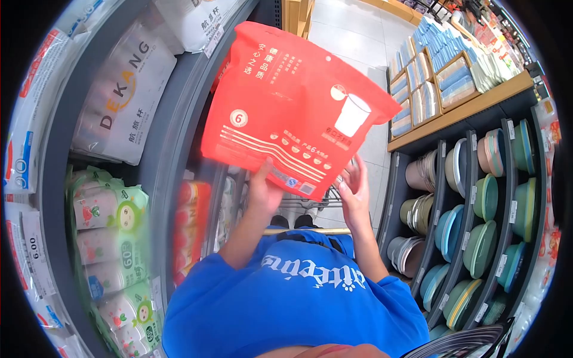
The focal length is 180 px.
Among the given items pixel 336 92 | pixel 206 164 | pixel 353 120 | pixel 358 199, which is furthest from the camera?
pixel 206 164

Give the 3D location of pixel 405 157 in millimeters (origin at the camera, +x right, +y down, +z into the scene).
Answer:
(1190, -278, 1513)

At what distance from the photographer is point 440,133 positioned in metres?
0.94

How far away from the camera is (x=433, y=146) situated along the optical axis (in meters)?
1.08

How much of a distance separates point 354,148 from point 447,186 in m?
1.22

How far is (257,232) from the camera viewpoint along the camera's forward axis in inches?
15.94

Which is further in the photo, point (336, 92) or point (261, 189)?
point (261, 189)

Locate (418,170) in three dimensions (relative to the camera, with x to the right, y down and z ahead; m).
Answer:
(1.163, -0.130, 1.291)

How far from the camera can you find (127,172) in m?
0.34

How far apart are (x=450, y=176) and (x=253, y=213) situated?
130.4 centimetres

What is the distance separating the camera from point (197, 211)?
540 millimetres

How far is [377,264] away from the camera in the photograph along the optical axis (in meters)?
0.38

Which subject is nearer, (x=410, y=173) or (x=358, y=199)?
(x=358, y=199)

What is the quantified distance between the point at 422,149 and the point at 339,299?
5.081 ft

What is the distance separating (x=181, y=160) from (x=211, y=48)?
0.28 meters

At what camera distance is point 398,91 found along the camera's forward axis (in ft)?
4.80

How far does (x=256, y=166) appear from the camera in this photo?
355 millimetres

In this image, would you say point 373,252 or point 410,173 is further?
point 410,173

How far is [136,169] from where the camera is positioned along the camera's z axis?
0.34 meters

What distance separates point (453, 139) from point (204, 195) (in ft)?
4.87

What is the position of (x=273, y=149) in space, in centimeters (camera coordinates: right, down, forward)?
(-2.1, -6.6, 33.1)

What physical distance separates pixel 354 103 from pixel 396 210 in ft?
5.36

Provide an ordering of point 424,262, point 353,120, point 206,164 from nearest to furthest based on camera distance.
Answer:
point 353,120 → point 206,164 → point 424,262
